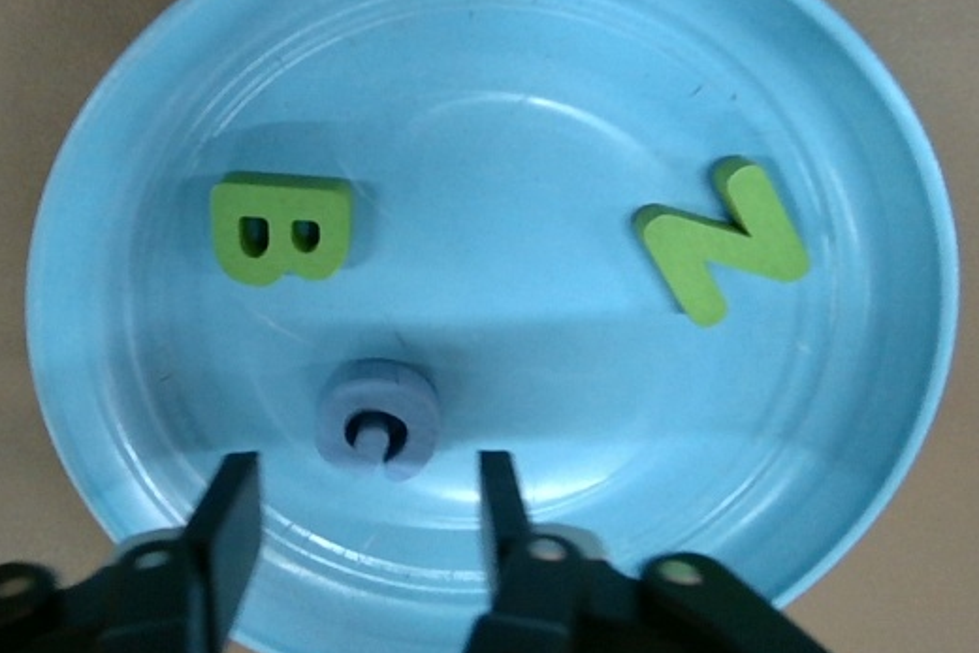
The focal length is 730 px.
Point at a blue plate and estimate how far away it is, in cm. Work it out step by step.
Location: (520, 68)
Edges: (33, 360), (942, 182)
Apparent span = √((942 − 33)² + (360 − 182)²) = 926 px
Physical span ≈ 18.8 cm
Depth = focal length × physical span ÷ apparent span = 730 × 18.8 ÷ 926 = 14.8 cm
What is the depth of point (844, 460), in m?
0.169
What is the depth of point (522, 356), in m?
0.178
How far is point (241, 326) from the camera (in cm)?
17.7
